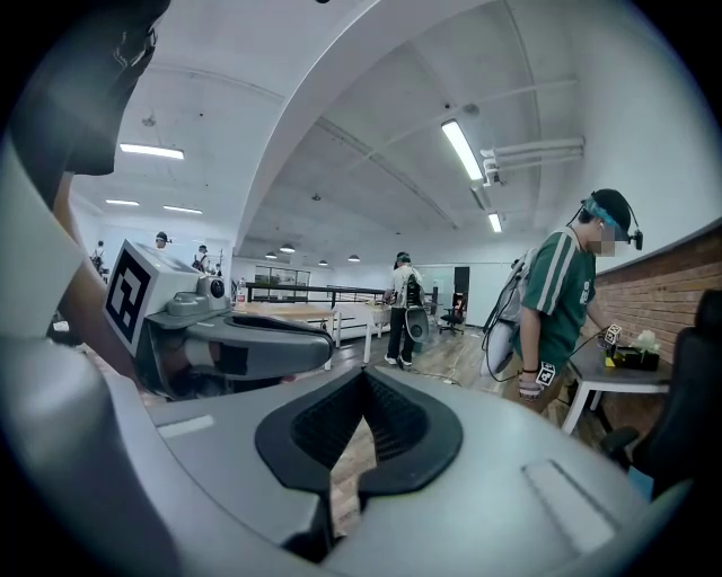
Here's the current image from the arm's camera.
Input: Identify the one closer to the camera: the spot at pixel <398, 168> or the spot at pixel <486, 240>.
Output: the spot at pixel <398, 168>
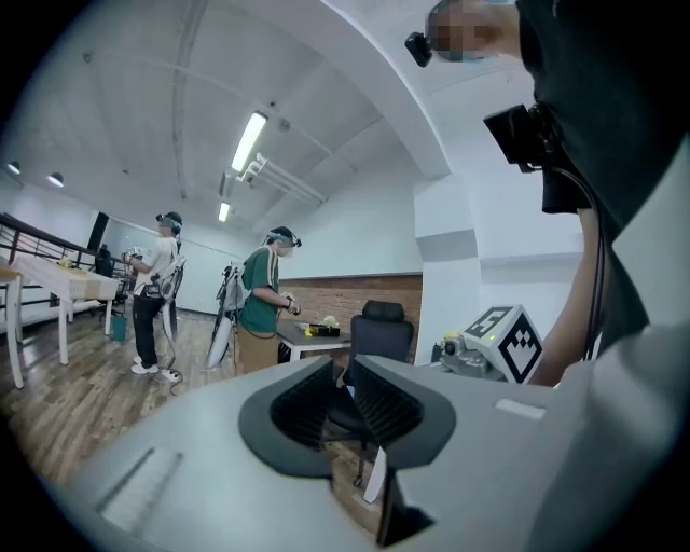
Input: Identify the one closer to the camera: the spot at pixel <203, 276> or the spot at pixel <419, 228>.
Output: the spot at pixel <419, 228>
